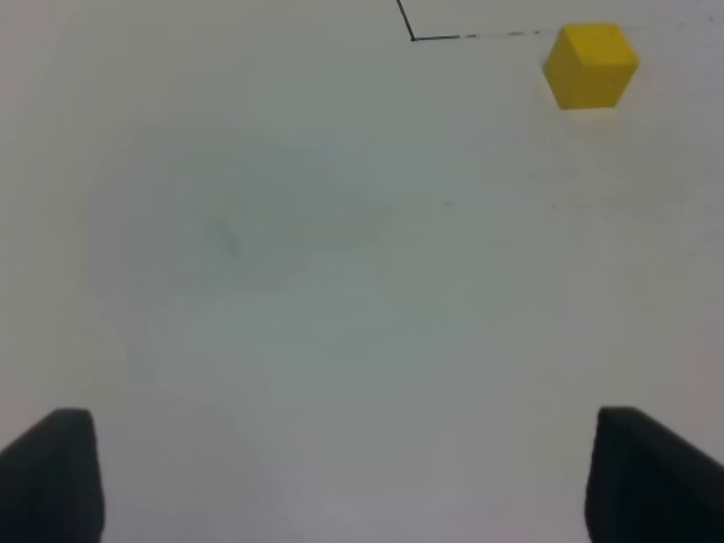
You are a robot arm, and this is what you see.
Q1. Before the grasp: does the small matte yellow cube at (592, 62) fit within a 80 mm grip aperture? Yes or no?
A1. Yes.

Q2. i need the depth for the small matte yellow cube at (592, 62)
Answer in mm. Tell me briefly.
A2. Somewhere near 476 mm.

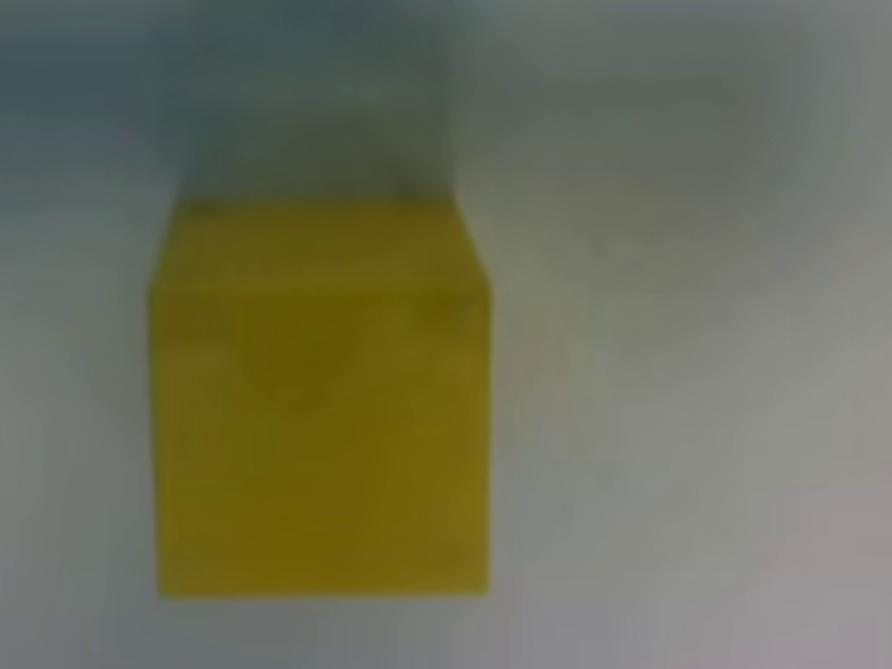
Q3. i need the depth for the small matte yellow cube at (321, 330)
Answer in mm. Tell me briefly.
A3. Somewhere near 176 mm.

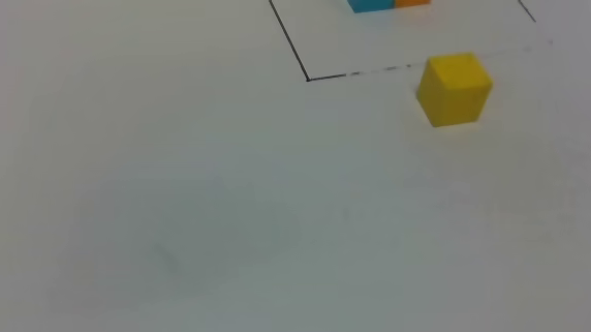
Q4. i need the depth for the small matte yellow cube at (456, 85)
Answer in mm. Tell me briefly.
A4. Somewhere near 482 mm.

